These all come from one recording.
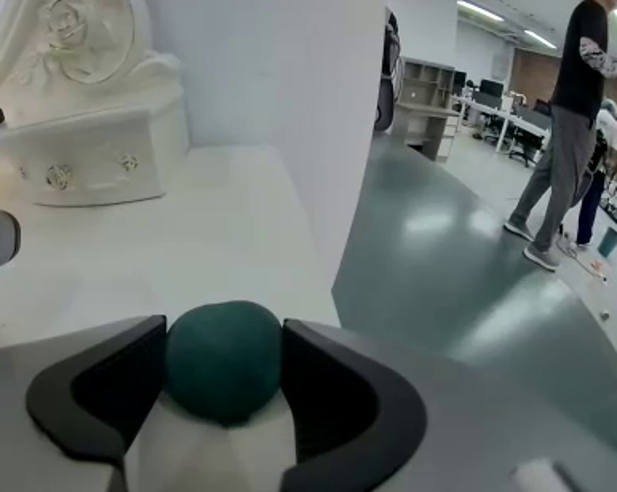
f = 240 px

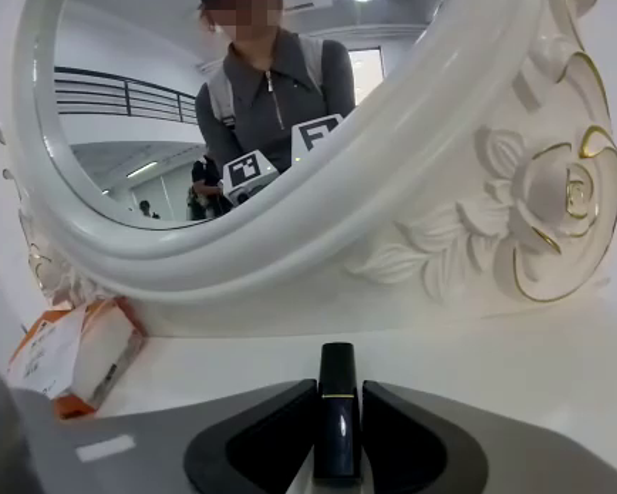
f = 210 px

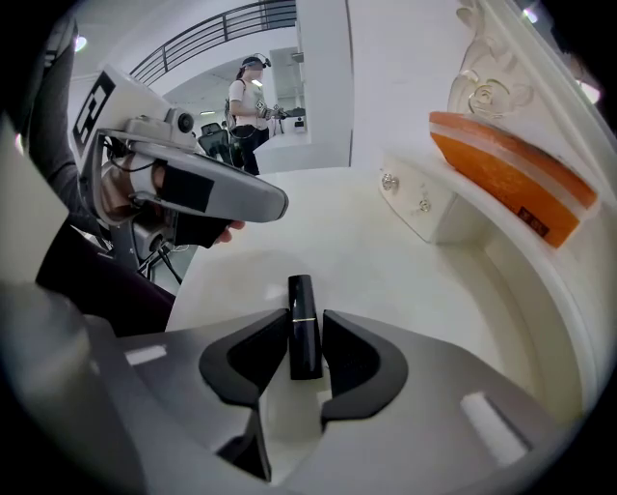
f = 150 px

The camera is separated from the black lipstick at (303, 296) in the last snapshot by 114 millimeters.
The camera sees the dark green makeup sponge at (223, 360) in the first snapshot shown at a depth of 80 millimeters.
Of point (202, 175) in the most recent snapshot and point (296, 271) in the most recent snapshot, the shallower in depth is point (202, 175) in the most recent snapshot.
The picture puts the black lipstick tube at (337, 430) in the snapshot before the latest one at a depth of 79 millimeters.
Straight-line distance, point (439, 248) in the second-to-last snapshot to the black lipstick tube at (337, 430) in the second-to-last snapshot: 115 millimeters.
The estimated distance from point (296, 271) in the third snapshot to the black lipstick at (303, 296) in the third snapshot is 35 millimeters.
